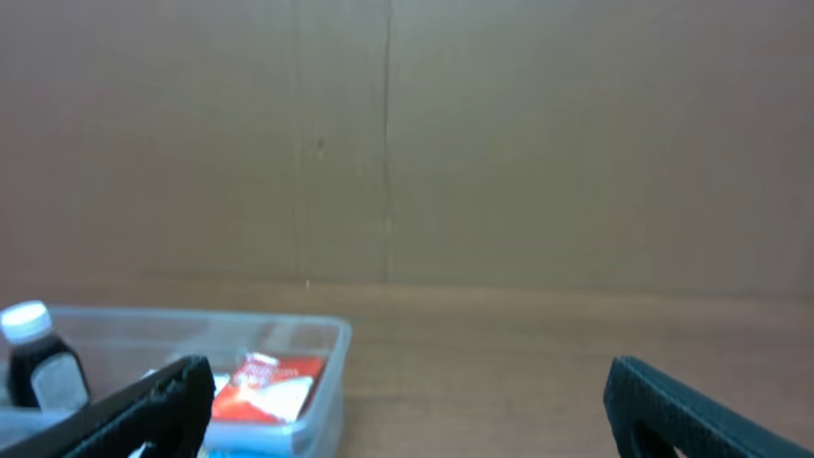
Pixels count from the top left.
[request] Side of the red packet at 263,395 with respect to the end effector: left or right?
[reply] Left
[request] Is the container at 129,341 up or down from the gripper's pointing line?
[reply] Down
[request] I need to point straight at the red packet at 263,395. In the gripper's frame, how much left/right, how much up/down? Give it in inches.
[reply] Left by 4.3in, down by 7.1in
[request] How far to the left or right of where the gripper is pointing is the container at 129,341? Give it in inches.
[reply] Left by 10.5in
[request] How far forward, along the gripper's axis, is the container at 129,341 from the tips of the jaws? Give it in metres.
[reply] 0.239m
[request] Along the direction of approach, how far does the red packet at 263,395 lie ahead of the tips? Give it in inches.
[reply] 6.5in
